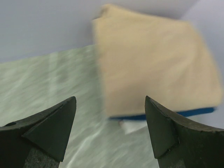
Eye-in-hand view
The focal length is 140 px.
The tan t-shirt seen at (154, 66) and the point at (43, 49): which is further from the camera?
point at (43, 49)
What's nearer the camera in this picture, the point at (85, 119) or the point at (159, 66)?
point at (159, 66)
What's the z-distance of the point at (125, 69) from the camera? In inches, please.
10.1
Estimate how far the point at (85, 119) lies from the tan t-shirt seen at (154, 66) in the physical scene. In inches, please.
7.6
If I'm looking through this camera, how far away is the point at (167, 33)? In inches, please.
11.8
